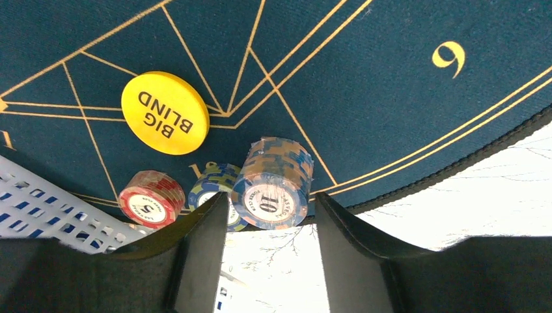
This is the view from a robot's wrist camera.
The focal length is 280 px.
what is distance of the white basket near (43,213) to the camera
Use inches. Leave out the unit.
7.4
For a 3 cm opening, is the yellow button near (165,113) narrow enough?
Nope
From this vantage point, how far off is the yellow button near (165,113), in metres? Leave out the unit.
0.155
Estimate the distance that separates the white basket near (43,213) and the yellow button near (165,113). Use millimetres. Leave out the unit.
119
